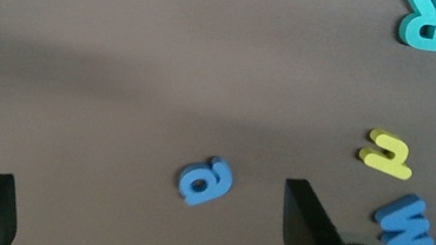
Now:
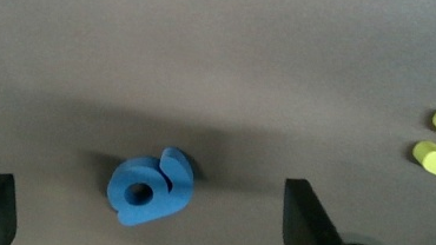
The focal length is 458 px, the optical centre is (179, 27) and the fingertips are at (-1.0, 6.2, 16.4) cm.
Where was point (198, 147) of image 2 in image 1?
[235, 154]
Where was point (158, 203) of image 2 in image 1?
[210, 191]
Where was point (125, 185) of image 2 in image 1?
[190, 180]
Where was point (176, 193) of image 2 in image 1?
[221, 184]
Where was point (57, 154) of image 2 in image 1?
[148, 163]
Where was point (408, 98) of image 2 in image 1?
[355, 123]
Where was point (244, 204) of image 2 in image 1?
[262, 189]
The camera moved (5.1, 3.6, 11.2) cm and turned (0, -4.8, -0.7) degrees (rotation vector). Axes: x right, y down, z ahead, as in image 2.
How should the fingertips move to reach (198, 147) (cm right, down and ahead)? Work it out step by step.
In image 1: (235, 154)
Lens distortion: small
With the camera's turn undone = (235, 154) rotated by (0, 4.8, 0.7) degrees = (273, 157)
Disparity in x = 273 − 198 = 75 px
Pixels from centre = 273 − 179 = 94 px
Depth = (focal length × move right − pixels from centre × move ahead) / disparity = (458 × 5.1 − 94 × 11.2) / 75 = (2335.8 − 1052.8) / 75 = 1283 / 75 = 17.1 cm
Right of the camera = (x − centre x) × depth / focal length = (198 − 179) × 17.1 / 458 = 0.7 cm
Down from the camera = (y − centre y) × depth / focal length = (147 − 27) × 17.1 / 458 = 4.5 cm
Offset = (right, down, depth) − fingertips = (0.7, 4.5, 17.1) − (-1.0, 6.2, 16.4) = (1.7, -1.7, 0.7) cm
Would the fingertips close on that exact spot? maybe
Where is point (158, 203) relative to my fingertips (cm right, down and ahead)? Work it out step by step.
In image 1: (210, 191)
Lens distortion: small
With the camera's turn undone = (210, 191) rotated by (0, 4.8, 0.7) degrees = (247, 193)
Disparity in x = 247 − 158 = 89 px
Pixels from centre = 247 − 179 = 68 px
Depth = (focal length × move right − pixels from centre × move ahead) / disparity = (458 × 5.1 − 68 × 11.2) / 89 = (2335.8 − 761.6) / 89 = 1574.2 / 89 = 17.7 cm
Right of the camera = (x − centre x) × depth / focal length = (158 − 179) × 17.7 / 458 = -0.8 cm
Down from the camera = (y − centre y) × depth / focal length = (203 − 27) × 17.7 / 458 = 6.8 cm
Offset = (right, down, depth) − fingertips = (-0.8, 6.8, 17.7) − (-1.0, 6.2, 16.4) = (0.2, 0.6, 1.3) cm
Would the fingertips close on that exact spot? maybe
